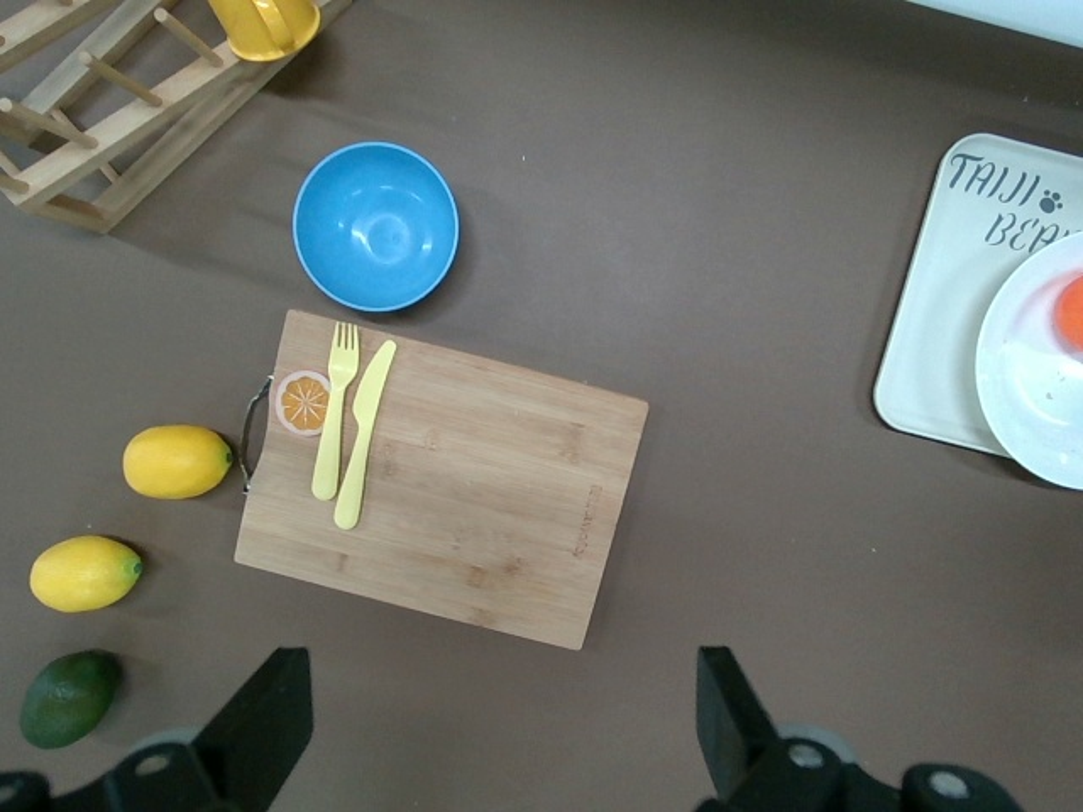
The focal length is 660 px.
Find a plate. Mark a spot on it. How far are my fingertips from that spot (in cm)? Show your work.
Where the fingertips would meet: at (505, 660), depth ≈ 16.4 cm
Plate: at (1022, 389), depth ≈ 58.6 cm
Forward = object depth - fingertip depth = 58.6 - 16.4 = 42.2 cm
Right of the fingertips ≈ 44.0 cm
Down from the fingertips ≈ -8.3 cm
Straight-line distance = √(forward² + right² + down²) = √(42.2² + 44.0² + (-8.3)²) = 61.5 cm
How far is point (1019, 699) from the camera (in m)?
0.610
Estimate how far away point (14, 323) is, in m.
0.590
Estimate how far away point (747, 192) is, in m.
0.576
